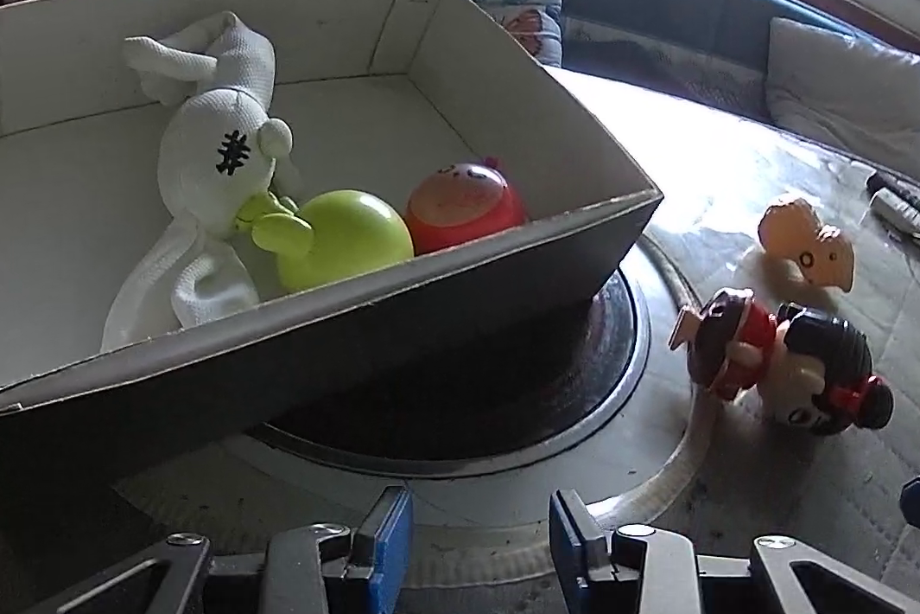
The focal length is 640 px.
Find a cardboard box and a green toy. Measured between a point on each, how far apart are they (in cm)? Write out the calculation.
Cardboard box: at (20, 178), depth ≈ 21.8 cm
Green toy: at (346, 233), depth ≈ 20.7 cm
Difference in the image plane ≈ 15.9 cm
Depth difference = 21.8 − 20.7 = 1.1 cm
Straight-line distance = √(difference in the image plane² + depth difference²) = √(15.9² + 1.1²) = 15.9 cm
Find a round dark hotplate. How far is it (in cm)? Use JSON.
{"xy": [529, 389], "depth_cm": 25.7}
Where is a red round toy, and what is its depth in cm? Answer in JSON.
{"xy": [466, 201], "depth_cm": 24.1}
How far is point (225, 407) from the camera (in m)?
0.18
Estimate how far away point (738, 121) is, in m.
0.57
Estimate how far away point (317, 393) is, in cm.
21.7
